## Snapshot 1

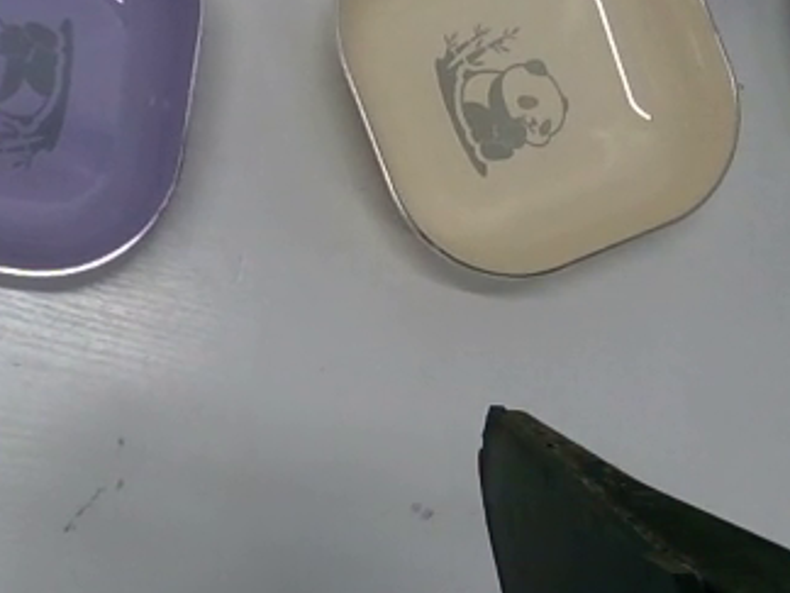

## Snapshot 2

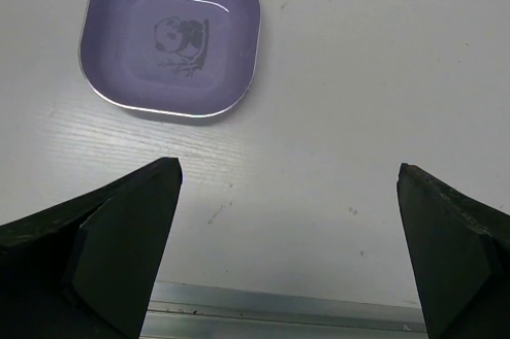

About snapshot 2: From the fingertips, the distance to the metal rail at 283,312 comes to 0.264 m.
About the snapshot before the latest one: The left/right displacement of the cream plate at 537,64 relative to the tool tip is 0.117 m to the right.
